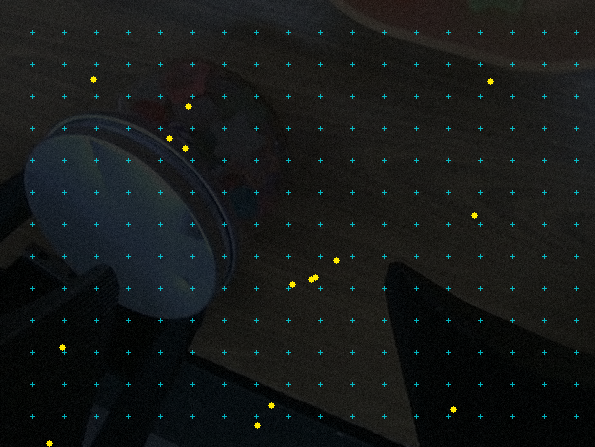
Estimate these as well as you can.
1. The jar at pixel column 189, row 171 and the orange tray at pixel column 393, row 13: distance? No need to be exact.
76 mm
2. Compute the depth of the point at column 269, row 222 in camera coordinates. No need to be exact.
242 mm
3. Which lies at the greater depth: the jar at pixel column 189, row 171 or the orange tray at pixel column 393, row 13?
the jar
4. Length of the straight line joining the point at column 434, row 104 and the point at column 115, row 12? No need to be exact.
133 mm
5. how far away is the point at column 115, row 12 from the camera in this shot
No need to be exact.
201 mm
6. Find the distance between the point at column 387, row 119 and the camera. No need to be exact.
190 mm
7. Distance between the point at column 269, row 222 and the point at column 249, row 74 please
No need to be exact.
73 mm
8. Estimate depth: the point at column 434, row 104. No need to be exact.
180 mm
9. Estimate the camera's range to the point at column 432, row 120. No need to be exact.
184 mm
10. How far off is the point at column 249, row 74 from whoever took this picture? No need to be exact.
198 mm
